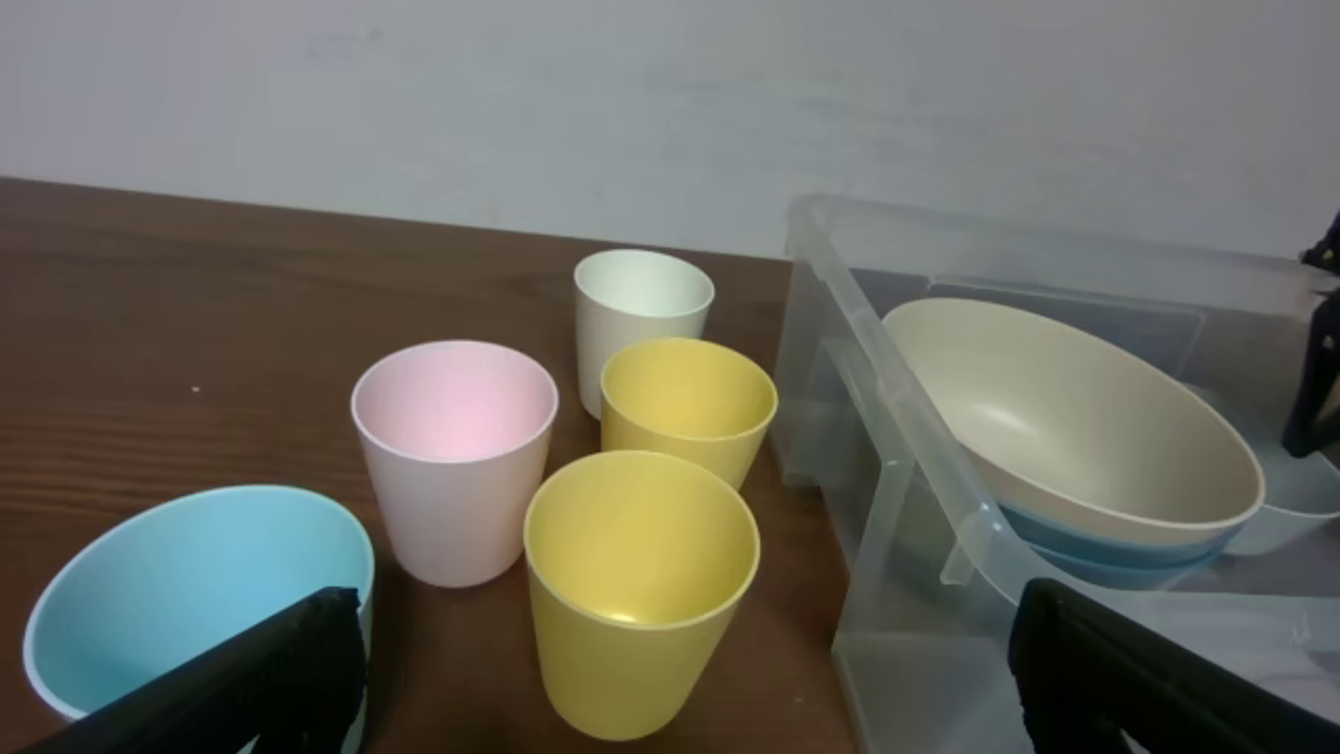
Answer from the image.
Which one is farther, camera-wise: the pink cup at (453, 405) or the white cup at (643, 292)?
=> The white cup
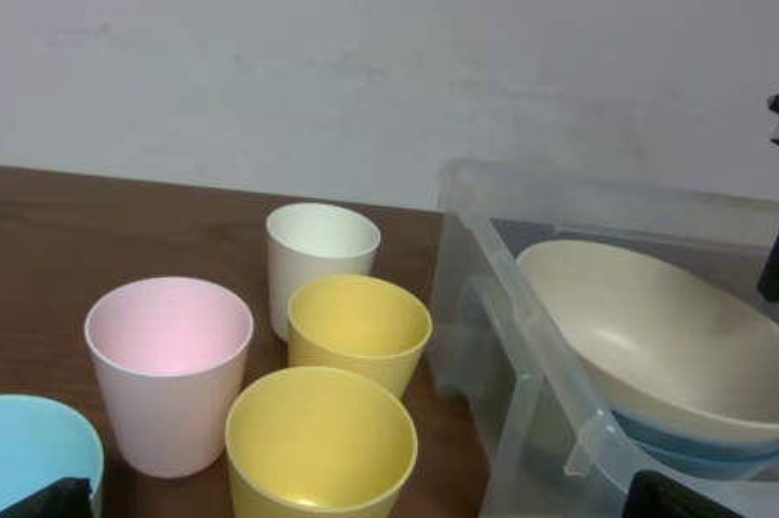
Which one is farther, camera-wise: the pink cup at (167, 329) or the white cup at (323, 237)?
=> The white cup
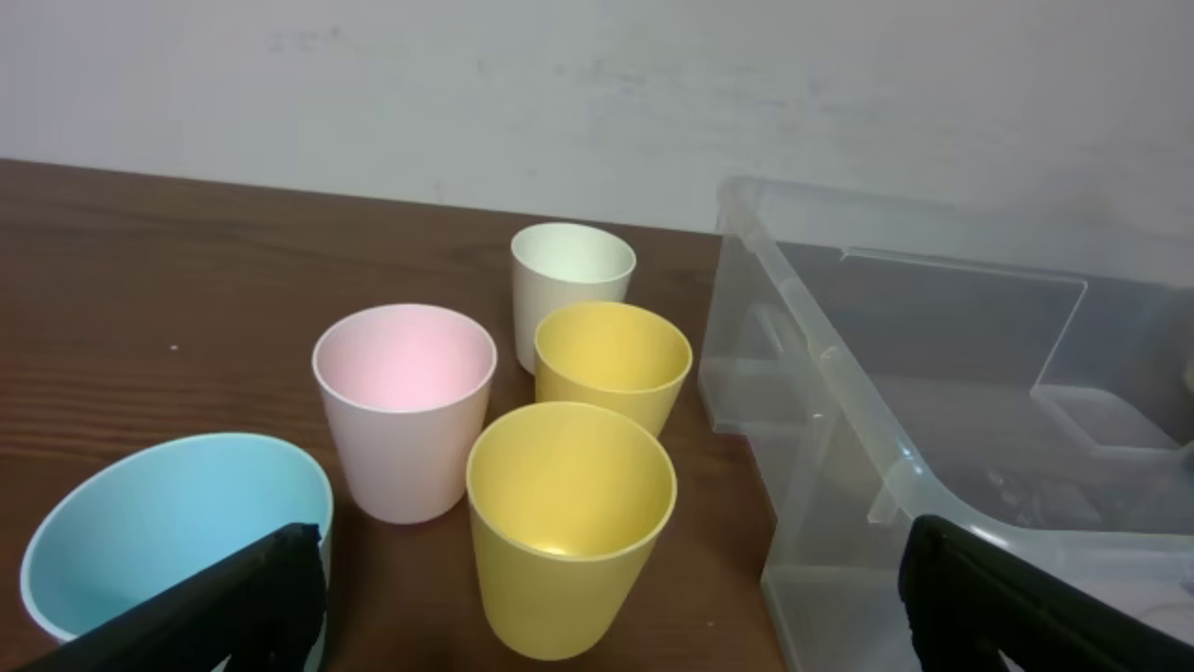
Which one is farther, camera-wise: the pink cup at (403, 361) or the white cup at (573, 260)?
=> The white cup
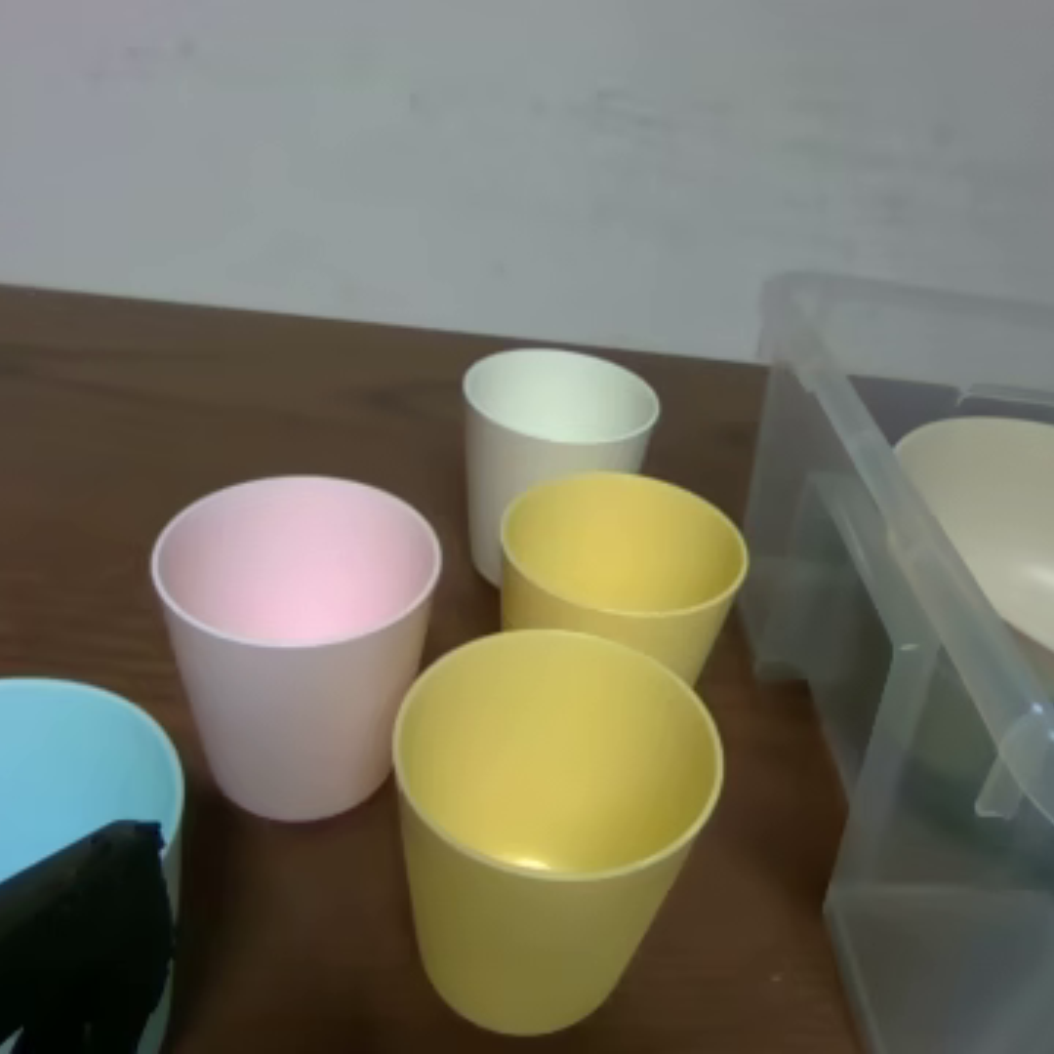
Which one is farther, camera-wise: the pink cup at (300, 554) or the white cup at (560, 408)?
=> The white cup
